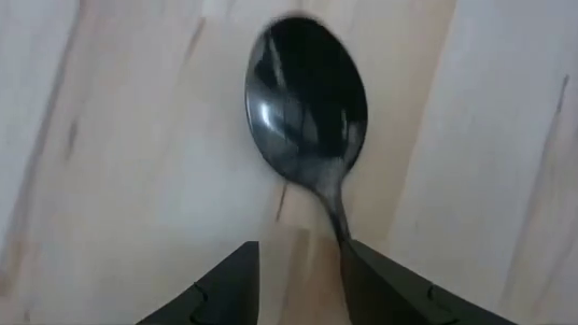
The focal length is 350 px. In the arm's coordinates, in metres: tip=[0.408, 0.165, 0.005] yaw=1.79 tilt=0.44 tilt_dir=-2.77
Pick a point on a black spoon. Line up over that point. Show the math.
Black spoon: pixel (306, 97)
Where the gripper would land: (305, 255)
Offset right in the image ≈ 0.000 m
Offset up in the image ≈ 0.050 m
Image right, in the arm's axes = (cos(yaw), sin(yaw)) = (cos(1.79), sin(1.79)) = (-0.217, 0.976)
Image up, in the arm's axes = (-sin(yaw), cos(yaw)) = (-0.976, -0.217)
Move = offset right × image right + offset up × image up = 0.000 × (-0.217, 0.976) + 0.050 × (-0.976, -0.217) = (-0.049, -0.011) m
Target = tip + move = (0.408, 0.165) + (-0.049, -0.011) = (0.359, 0.154) m
Length of the move = √((-0.049)² + (-0.011)²) = 0.050 m
Lined up before the move (within 0.02 m)? 0.050 ≥ 0.02, so no
